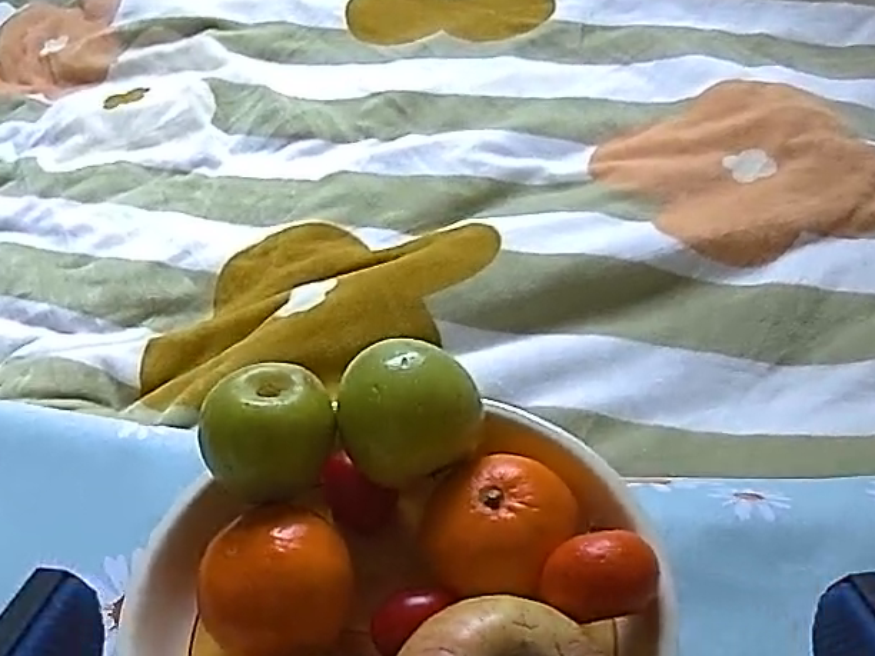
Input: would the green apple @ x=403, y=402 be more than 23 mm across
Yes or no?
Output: yes
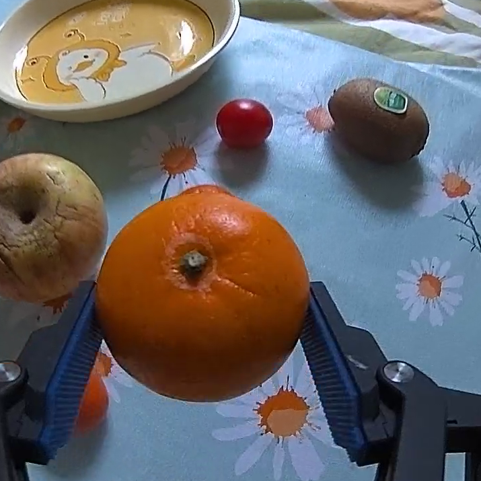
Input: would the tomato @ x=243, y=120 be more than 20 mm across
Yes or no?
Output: yes
